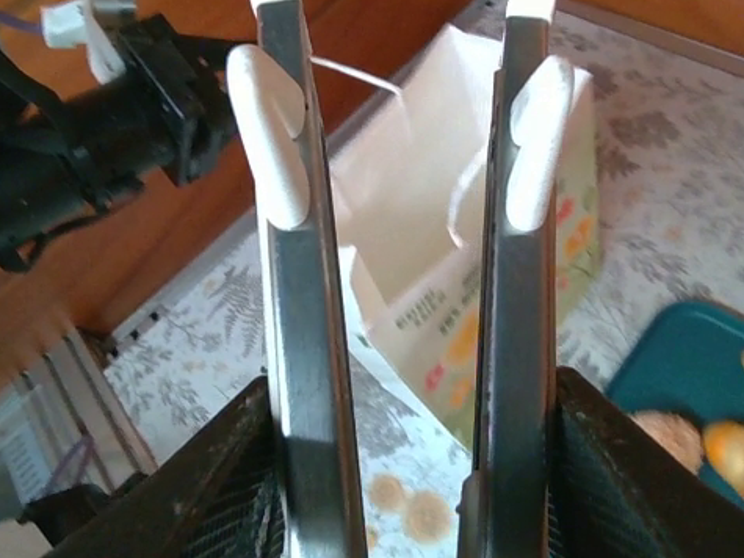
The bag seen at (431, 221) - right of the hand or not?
yes

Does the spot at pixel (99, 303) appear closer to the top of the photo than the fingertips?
yes

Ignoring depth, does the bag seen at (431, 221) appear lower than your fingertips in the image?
no

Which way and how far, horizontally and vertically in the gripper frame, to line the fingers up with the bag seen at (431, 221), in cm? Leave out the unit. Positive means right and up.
2.1, -17.4

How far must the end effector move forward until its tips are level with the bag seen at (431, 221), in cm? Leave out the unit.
36.7

